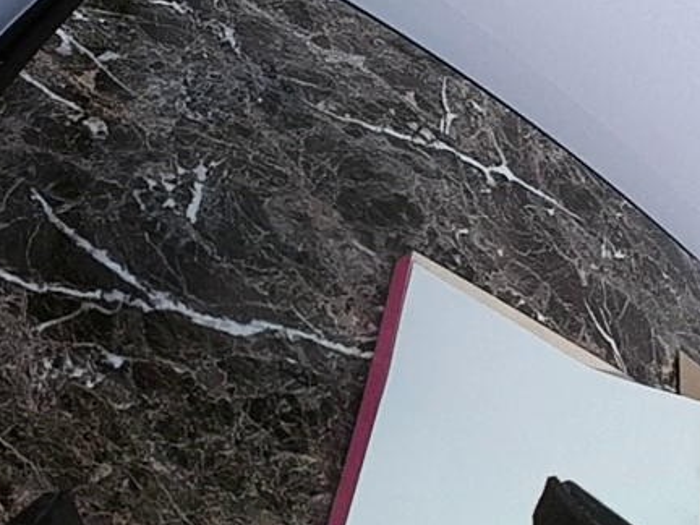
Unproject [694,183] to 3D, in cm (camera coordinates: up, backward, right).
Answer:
(8.5, -56.1, 40.3)

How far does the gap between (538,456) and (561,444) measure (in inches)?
1.07

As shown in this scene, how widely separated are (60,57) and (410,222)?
0.255 meters

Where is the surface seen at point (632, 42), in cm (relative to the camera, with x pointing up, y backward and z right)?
(19.8, -44.5, 26.7)

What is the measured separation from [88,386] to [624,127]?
0.539m

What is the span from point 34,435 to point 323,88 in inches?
11.74

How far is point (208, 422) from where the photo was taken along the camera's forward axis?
0.855 ft

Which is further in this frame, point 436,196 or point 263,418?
point 436,196

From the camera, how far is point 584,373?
1.359 feet

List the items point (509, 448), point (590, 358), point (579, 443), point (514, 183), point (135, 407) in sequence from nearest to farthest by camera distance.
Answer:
point (135, 407)
point (509, 448)
point (579, 443)
point (590, 358)
point (514, 183)

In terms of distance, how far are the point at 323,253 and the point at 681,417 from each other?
40.4 cm

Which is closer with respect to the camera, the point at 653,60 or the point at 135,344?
the point at 135,344

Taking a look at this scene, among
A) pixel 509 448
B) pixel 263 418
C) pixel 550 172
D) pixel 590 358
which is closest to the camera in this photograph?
pixel 263 418

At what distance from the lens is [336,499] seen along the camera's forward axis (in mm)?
277

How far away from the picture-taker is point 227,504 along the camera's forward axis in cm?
24.9

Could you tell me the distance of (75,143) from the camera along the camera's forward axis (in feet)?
0.912

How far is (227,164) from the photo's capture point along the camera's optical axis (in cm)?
32.4

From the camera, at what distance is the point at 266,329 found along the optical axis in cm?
29.7

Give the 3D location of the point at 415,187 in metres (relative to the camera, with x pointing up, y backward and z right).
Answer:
(0.054, -0.398, 0.048)

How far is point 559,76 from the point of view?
1.625 feet

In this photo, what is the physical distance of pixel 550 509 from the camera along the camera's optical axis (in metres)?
0.093

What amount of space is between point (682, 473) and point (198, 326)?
0.462m

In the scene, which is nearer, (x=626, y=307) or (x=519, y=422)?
(x=519, y=422)
